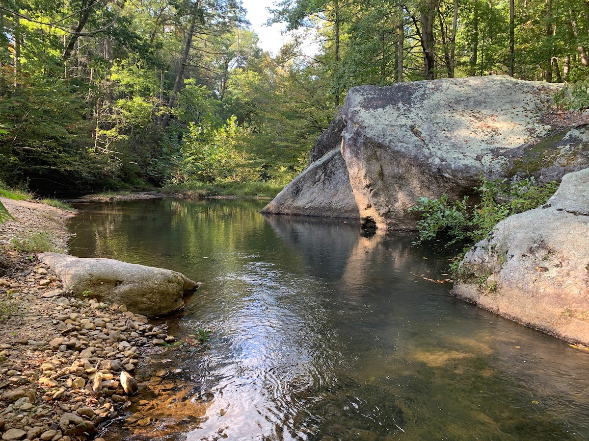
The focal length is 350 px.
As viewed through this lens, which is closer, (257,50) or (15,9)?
(15,9)

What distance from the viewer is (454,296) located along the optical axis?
5.48 meters

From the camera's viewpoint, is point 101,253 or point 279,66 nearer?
point 101,253

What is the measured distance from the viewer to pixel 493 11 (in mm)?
15062

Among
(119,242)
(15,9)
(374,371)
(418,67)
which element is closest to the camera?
(374,371)

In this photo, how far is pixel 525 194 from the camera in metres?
5.83

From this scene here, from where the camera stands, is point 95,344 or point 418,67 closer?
point 95,344

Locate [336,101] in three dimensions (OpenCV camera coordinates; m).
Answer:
(2.56, -7.29, 21.08)

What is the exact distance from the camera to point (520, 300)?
14.7ft

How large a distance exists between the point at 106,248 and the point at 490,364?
7732 millimetres

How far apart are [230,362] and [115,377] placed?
3.49 ft

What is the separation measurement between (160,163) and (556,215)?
28.6m

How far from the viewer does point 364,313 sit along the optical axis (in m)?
4.79

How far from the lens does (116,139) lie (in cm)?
2202

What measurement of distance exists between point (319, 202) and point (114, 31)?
1460 cm

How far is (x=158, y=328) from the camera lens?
4.25 m

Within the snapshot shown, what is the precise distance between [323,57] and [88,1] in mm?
13439

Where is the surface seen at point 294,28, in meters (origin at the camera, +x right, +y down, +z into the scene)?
(-0.01, -10.62, 19.03)

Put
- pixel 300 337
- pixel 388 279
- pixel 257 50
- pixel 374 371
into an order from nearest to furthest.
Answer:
pixel 374 371 < pixel 300 337 < pixel 388 279 < pixel 257 50

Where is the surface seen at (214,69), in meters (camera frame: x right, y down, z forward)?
(-9.47, -17.87, 40.75)

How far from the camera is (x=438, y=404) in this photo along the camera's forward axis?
9.48 feet

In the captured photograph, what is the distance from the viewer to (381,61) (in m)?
16.0

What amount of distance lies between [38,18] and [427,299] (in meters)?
18.6
